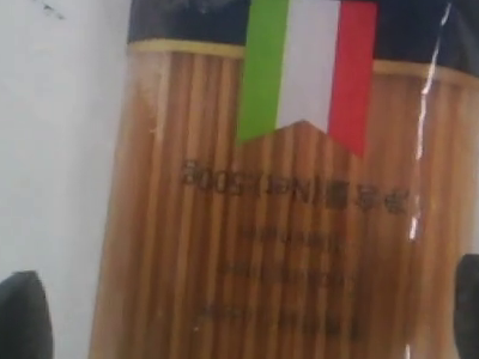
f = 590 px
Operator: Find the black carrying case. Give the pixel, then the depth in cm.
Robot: This photo doesn't show any black carrying case.
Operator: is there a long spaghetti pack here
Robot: yep
